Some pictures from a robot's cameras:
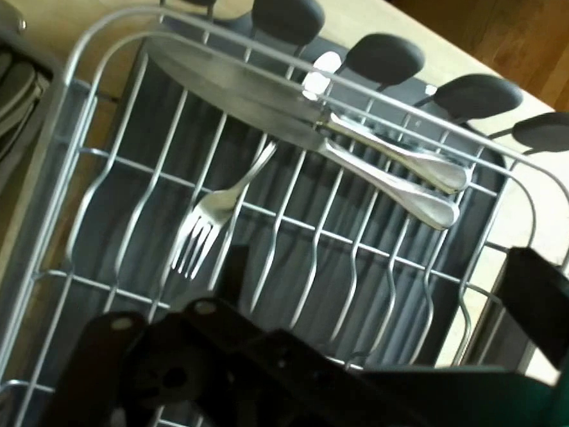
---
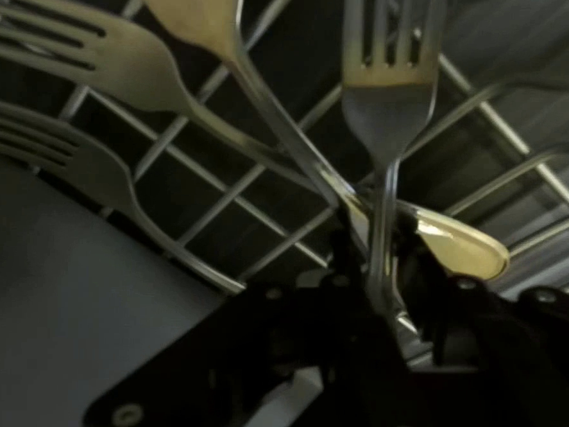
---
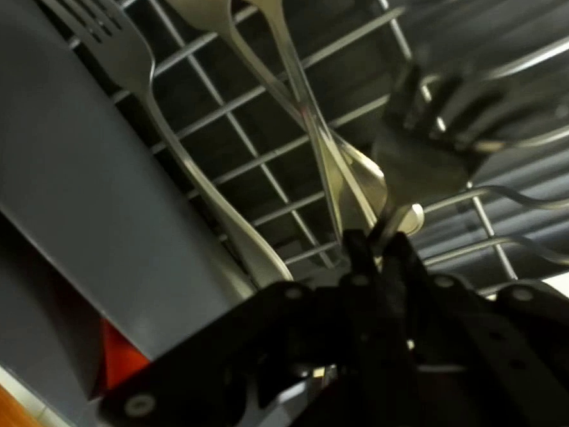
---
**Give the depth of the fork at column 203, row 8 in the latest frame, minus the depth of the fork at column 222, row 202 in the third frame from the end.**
-0.136 m

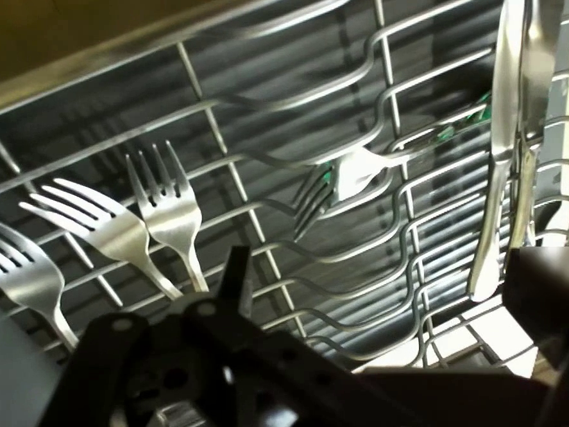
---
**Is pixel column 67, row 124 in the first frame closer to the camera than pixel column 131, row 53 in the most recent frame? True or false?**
false

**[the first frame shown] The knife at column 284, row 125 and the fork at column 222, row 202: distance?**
0.069 m

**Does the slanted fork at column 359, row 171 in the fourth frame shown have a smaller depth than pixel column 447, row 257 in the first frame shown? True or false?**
true

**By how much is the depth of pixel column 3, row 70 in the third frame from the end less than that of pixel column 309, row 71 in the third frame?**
0.055 m

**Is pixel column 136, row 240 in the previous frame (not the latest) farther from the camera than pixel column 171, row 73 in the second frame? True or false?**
true

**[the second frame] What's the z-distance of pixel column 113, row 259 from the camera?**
0.177 m

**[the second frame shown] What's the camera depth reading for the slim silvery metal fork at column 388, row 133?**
0.137 m

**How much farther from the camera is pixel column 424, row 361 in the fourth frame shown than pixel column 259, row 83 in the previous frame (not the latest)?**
0.149 m

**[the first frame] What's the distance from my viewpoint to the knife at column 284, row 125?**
0.330 m

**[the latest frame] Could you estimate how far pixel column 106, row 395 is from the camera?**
0.086 m

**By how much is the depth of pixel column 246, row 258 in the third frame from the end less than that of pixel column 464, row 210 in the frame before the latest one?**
0.037 m

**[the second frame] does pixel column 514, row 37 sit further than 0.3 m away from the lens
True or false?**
false

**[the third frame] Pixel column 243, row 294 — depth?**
0.263 m

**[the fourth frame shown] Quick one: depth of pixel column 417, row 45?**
0.241 m

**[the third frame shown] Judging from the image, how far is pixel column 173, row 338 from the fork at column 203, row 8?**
0.136 m

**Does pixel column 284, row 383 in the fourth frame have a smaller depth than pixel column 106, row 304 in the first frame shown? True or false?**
true

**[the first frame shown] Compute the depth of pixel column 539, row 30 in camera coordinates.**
1.317 m

